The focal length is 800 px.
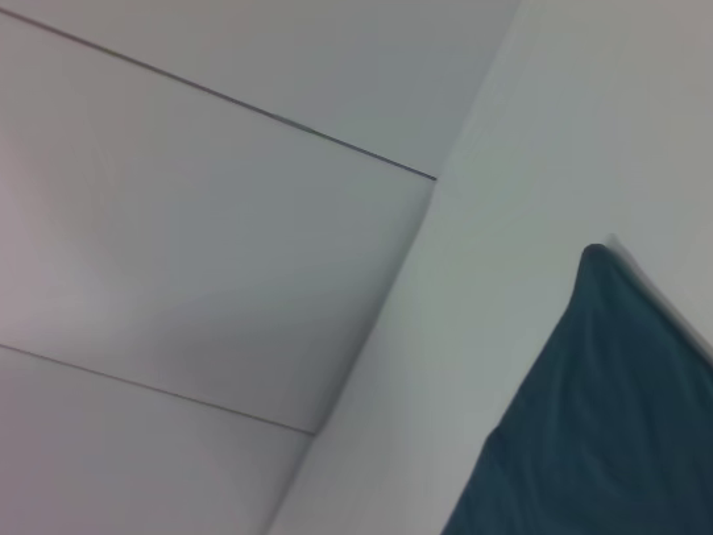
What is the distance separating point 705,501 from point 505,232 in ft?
1.150

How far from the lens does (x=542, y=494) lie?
481 millimetres

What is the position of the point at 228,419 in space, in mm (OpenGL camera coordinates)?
(-165, -197, -1041)

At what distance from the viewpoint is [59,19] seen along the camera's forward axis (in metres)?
0.825

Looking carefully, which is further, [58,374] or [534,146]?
[58,374]

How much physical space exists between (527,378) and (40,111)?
59.8 cm

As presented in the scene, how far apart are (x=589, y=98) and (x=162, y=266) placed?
54.1 cm

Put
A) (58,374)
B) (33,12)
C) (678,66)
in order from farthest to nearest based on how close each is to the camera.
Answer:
1. (58,374)
2. (33,12)
3. (678,66)

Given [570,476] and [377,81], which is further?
[377,81]

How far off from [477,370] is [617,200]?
0.621ft

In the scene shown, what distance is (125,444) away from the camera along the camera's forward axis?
3.439 feet

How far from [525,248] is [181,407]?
571 mm

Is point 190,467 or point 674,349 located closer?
point 674,349

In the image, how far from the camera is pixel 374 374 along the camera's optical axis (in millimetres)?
904

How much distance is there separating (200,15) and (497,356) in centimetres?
47.2

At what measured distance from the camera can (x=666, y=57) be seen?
1.693 ft

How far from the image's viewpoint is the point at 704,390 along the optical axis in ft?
1.233

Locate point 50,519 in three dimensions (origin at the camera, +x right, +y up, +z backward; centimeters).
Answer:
(-40.7, -33.7, -109.3)

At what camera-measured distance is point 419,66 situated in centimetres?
85.6

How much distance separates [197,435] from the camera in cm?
104.9

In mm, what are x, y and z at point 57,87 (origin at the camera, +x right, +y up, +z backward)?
(-310, 187, -851)

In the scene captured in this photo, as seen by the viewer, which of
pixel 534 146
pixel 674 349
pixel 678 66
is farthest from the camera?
pixel 534 146

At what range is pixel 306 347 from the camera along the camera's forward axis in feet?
3.278
